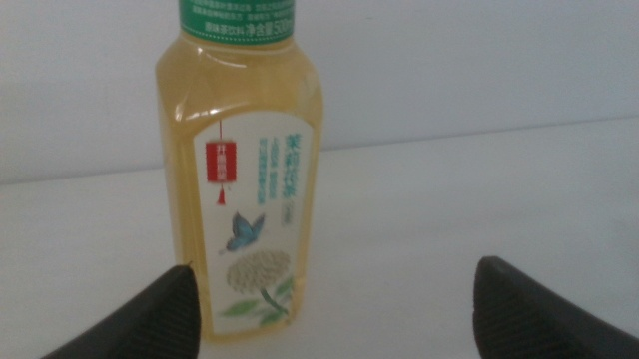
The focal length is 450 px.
> The gripper must shift which way to line up with the yellow-drink bottle at (x=245, y=171), left or right?
left
> What's the depth of the yellow-drink bottle at (x=245, y=171) in this frame? I need it in cm. Digits only.
18.1
> In the gripper's camera frame: up or down to point at the yellow-drink bottle at (x=245, y=171)?
up
